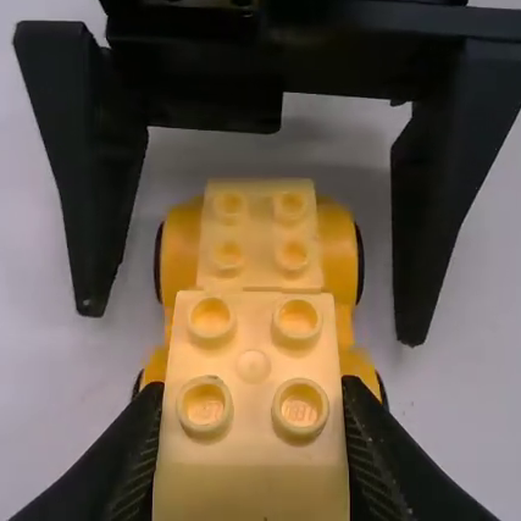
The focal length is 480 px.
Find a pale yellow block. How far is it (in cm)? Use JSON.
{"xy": [251, 441], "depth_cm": 7.9}
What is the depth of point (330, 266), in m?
0.12
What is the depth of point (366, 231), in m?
0.18
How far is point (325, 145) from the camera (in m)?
0.20
